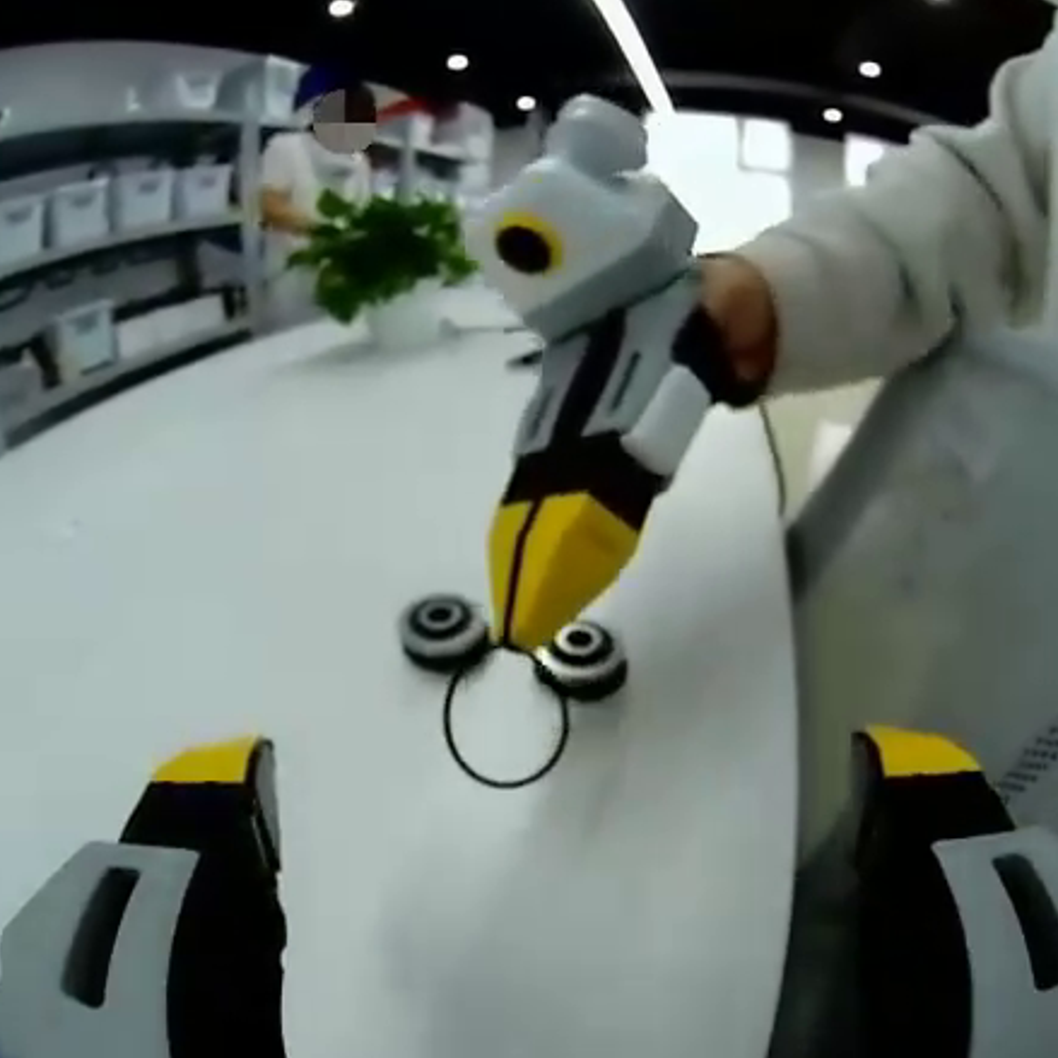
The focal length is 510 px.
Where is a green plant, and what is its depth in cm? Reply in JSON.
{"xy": [379, 249], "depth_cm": 72.9}
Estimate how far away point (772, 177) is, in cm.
400.4
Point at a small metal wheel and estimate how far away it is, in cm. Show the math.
Position in the image: (582, 666)
Opposite edges: (557, 693), (613, 637)
Span in pixels = √((613 - 557)² + (693 - 637)²) = 79 px
Real span ≈ 3.5 cm
Distance = focal length × real span / span in pixels = 510 × 3.5 / 79 = 22.6 cm
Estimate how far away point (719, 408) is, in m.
0.57
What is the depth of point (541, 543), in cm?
15.0
